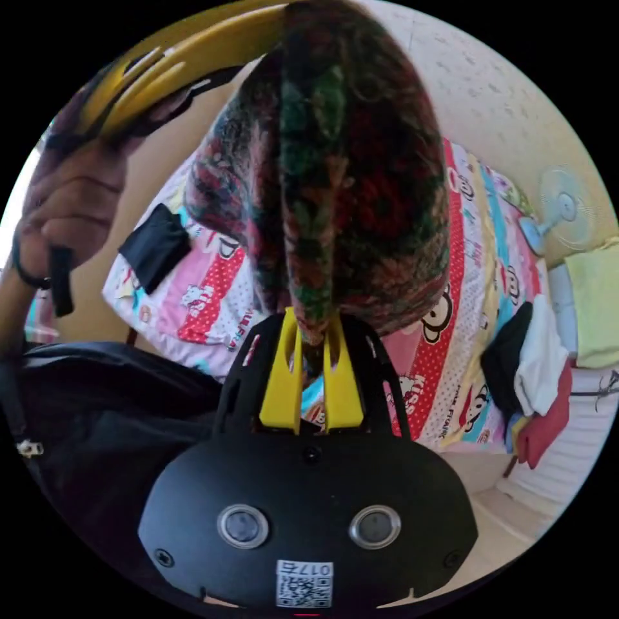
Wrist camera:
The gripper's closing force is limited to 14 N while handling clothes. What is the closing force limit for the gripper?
14 N
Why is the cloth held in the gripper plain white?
It isn't; it's dark with a red and green floral pattern.
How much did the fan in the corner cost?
The photo can't show its price.
At what distance from the camera does the spot at 147,284 appear (metres)? Round it. Format: JSON
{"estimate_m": 0.45}
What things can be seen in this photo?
A gripper, floral cloth, a bed with a patterned sheet, folded clothes, a fan and a hand.
Work out how far the spot at 225,357 is from the camera's viewpoint. Measure in metres. Round it. Format: JSON
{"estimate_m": 0.41}
Camera-to-folded black garment located at 155,245 range (metres)? Round it. Format: JSON
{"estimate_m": 0.45}
